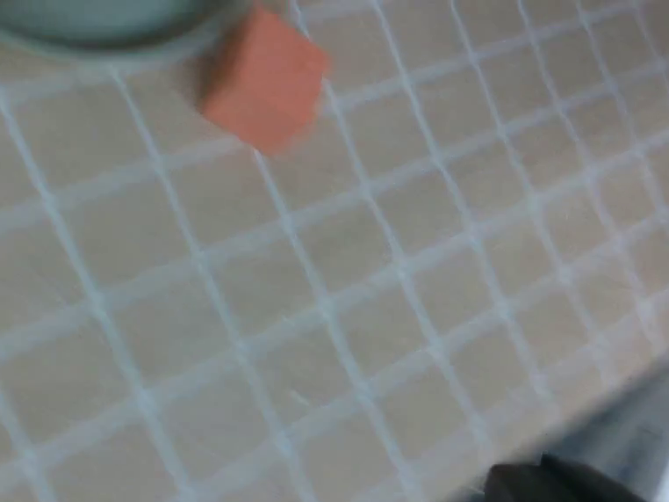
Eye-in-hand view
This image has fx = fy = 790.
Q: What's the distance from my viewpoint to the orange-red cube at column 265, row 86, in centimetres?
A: 30.2
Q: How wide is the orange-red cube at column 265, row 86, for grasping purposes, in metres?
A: 0.045
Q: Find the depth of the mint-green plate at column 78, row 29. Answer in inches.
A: 12.0
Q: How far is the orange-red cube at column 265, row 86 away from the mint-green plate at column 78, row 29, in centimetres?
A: 7.5
